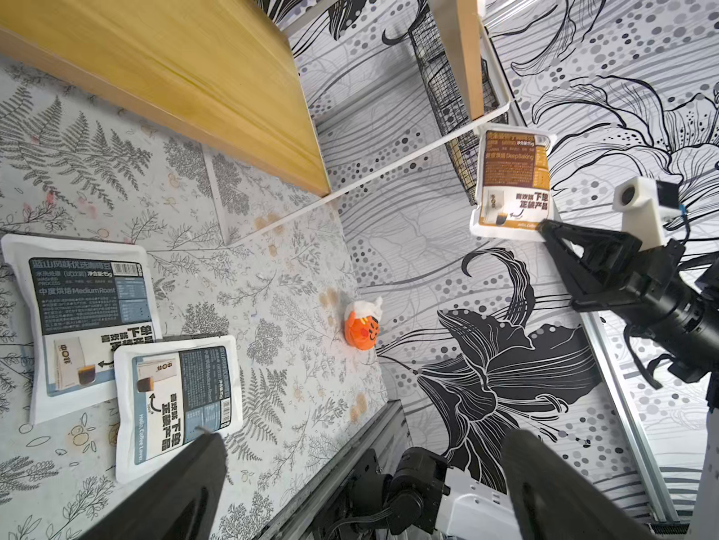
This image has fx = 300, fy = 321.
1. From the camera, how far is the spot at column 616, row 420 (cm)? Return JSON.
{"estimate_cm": 59.7}
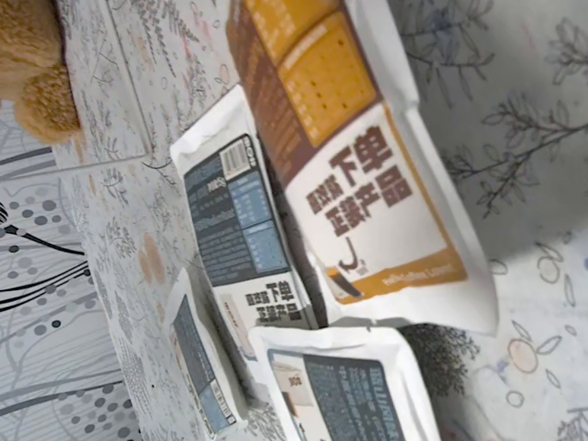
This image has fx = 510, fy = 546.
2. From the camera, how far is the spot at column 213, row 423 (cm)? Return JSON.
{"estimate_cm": 36.3}
